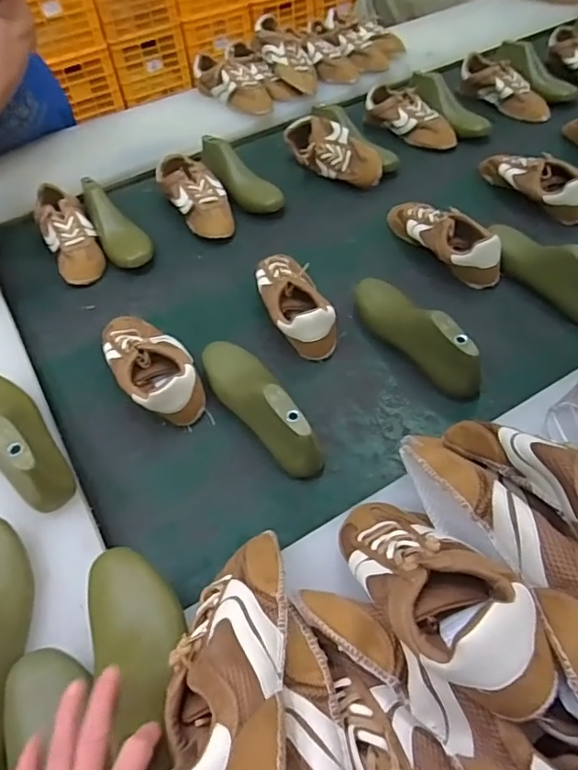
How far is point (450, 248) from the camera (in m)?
0.83
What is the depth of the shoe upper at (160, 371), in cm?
73.8
